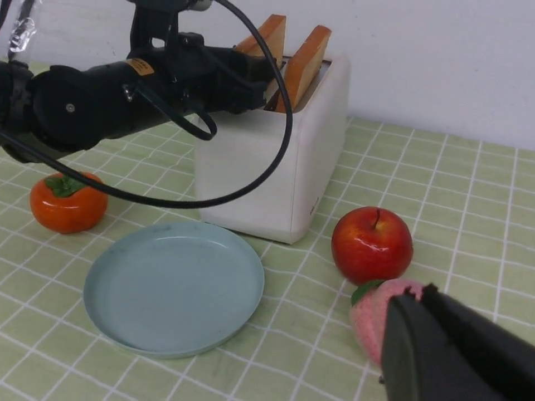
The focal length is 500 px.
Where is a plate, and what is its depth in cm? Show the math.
Position in the image: (173, 288)
Endpoints: (83, 290), (262, 290)
Size in the image = 262 − 83 = 179 px
True size ≈ 18.8 cm
Distance = focal length × true size / size in the image = 500 × 18.8 / 179 = 52.5 cm
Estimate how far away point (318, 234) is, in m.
0.608
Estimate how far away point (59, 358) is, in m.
0.485
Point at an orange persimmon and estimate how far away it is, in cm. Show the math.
Position in the image: (69, 205)
Endpoints: (31, 190), (99, 221)
Size in the image = √((99 − 31)² + (221 − 190)²) = 75 px
True size ≈ 8.8 cm
Distance = focal length × true size / size in the image = 500 × 8.8 / 75 = 58.7 cm
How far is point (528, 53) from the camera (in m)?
0.684
